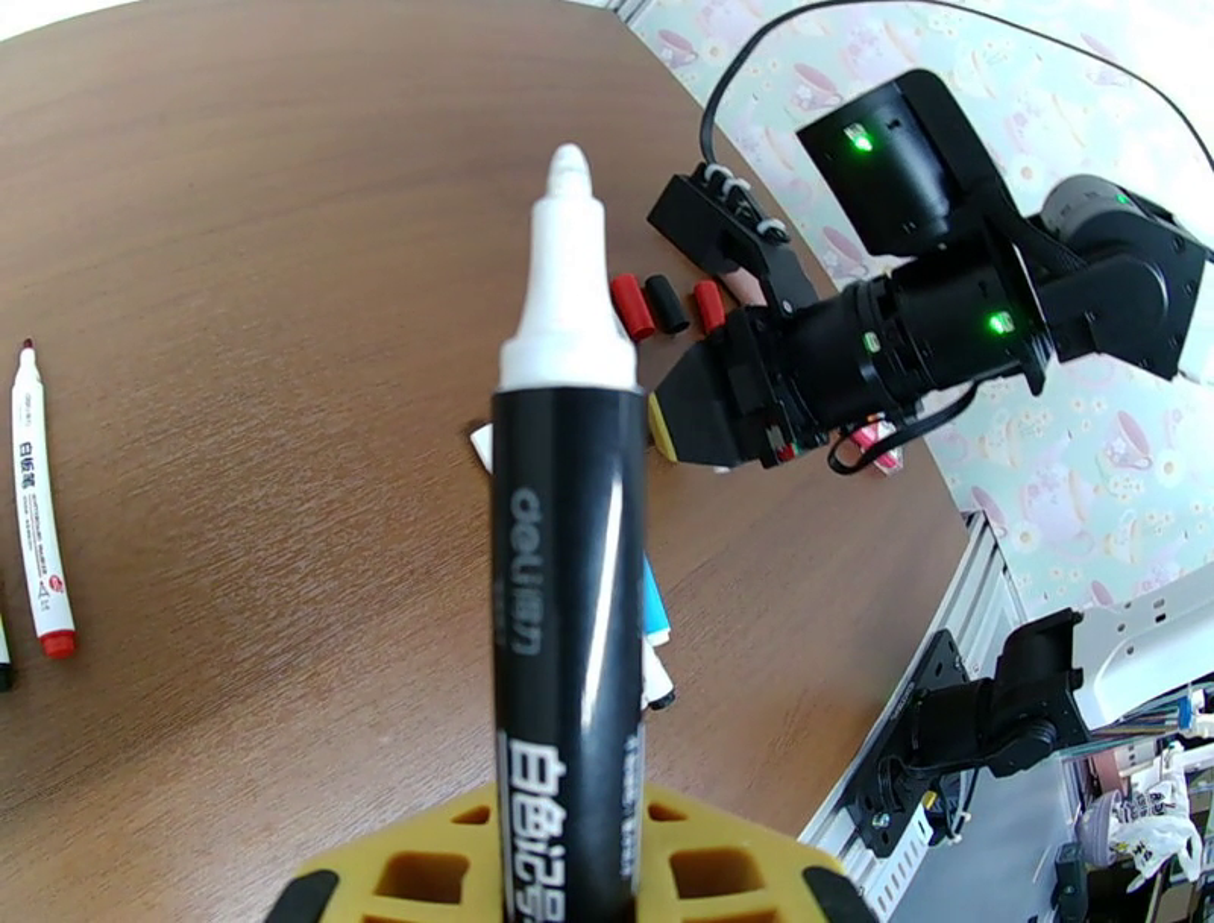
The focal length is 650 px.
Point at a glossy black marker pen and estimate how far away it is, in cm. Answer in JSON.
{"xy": [566, 401], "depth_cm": 5.2}
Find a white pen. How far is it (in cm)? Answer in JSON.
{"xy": [52, 585], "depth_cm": 16.1}
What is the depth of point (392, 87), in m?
0.354
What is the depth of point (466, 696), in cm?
24.5
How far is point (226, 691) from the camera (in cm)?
19.7
